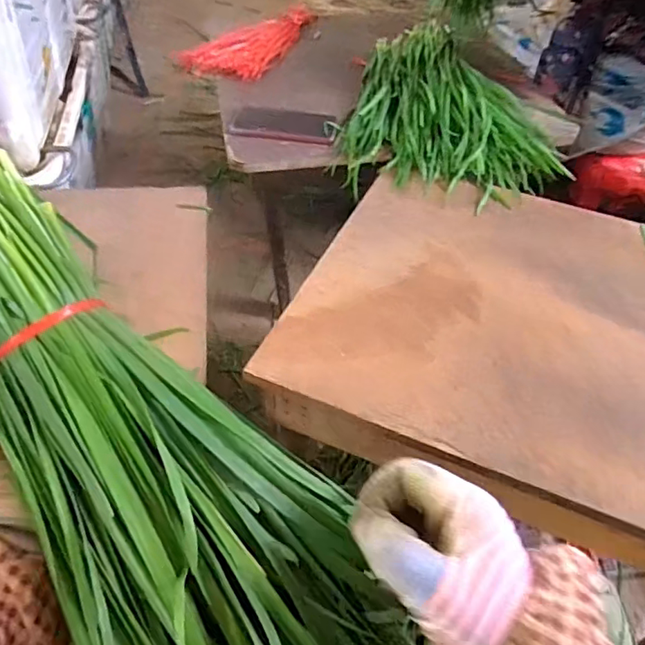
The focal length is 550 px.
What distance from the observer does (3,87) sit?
0.794 m

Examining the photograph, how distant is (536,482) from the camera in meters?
0.507

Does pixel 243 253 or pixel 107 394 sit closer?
pixel 107 394

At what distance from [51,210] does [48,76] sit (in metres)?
0.782

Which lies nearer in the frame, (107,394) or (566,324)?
(107,394)

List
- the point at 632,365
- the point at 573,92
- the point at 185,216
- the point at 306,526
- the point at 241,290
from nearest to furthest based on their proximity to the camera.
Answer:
the point at 306,526
the point at 632,365
the point at 185,216
the point at 573,92
the point at 241,290

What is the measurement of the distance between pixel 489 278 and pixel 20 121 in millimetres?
746

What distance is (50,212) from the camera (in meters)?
0.334

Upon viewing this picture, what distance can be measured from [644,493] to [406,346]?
26.2 cm

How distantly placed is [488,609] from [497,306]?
0.452m

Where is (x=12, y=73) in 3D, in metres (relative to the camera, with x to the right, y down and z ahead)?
(-0.458, -0.368, 0.815)

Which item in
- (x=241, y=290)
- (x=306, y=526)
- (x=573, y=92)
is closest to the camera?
(x=306, y=526)

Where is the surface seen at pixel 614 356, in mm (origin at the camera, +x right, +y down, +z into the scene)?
(315, 37, 594)

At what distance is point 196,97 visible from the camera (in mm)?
1797

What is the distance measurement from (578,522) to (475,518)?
0.323 meters

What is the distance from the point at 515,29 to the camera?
0.960m

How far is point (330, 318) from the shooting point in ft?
2.041

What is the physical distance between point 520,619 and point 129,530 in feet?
0.600

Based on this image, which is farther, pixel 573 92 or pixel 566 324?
pixel 573 92

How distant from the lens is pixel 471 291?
0.665 m

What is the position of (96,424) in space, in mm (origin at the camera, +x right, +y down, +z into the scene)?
(-112, 51, 274)

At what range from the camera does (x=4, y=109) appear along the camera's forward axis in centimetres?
82.1

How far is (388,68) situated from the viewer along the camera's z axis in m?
1.003
